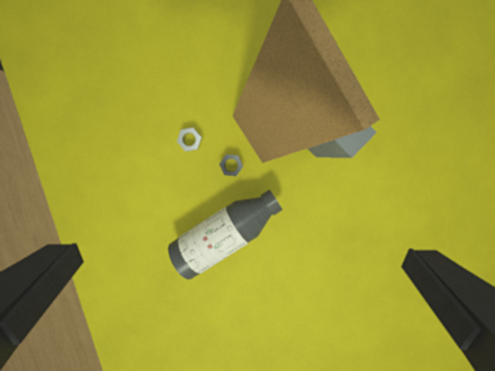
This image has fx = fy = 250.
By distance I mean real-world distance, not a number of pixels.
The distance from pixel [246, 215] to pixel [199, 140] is 4.2in.
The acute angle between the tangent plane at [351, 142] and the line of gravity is 90 degrees.
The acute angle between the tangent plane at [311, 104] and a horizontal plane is 80 degrees.
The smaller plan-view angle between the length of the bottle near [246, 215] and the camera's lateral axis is 33 degrees.
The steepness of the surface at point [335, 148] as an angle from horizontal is 89 degrees.
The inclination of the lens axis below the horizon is 83 degrees.
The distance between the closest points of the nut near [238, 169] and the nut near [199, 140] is 1.3in.
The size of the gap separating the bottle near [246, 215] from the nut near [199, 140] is 3.1in.
